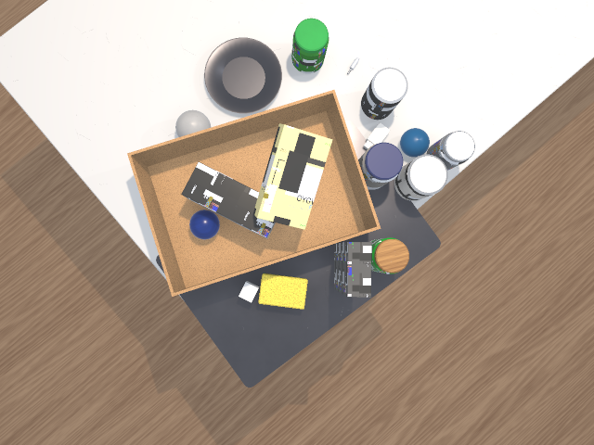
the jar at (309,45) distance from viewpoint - 923 millimeters
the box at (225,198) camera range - 918 millimeters
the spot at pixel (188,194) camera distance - 916 millimeters
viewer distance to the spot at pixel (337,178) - 1025 millimeters
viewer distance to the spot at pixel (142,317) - 1845 millimeters
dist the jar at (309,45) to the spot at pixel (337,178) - 257 millimeters
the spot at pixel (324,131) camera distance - 1030 millimeters
